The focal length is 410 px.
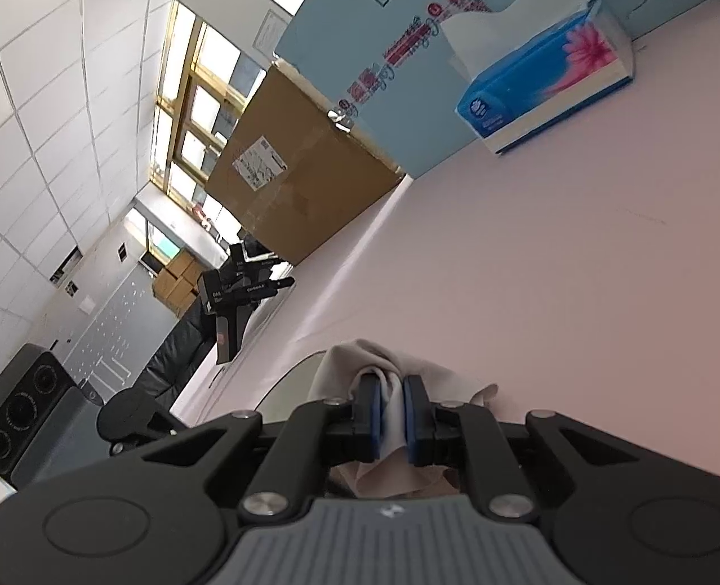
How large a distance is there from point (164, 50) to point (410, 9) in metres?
3.524

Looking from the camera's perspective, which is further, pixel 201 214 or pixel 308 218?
pixel 201 214

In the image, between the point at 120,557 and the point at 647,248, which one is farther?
the point at 647,248

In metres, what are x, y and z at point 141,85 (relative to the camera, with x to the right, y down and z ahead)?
(-1.983, -1.808, 3.023)

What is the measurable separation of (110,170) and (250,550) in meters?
4.686

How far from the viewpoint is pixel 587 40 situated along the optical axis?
0.764 ft

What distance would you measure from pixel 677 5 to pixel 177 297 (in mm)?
5360

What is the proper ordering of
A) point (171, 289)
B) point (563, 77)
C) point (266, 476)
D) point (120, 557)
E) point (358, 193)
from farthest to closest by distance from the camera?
point (171, 289)
point (358, 193)
point (563, 77)
point (266, 476)
point (120, 557)

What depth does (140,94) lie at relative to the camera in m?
3.141

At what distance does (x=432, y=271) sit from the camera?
1.050 ft

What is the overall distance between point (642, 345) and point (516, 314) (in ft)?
0.263

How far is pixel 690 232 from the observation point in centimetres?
12.9

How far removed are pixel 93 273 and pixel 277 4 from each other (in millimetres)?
4269

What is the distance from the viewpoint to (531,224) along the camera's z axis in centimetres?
24.4

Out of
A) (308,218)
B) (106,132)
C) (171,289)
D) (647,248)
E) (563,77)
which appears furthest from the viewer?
(171,289)

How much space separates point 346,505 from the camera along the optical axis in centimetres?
5.7

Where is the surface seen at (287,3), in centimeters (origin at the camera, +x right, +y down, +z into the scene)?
(-41.9, -154.0, 182.7)

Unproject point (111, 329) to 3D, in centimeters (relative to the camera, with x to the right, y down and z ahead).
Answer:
(-312.6, 48.1, 458.3)

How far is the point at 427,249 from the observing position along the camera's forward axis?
0.360m

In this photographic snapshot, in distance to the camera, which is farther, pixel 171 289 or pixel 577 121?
pixel 171 289

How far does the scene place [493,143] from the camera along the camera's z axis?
0.358m

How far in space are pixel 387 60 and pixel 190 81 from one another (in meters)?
3.529

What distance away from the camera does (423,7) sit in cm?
37.5
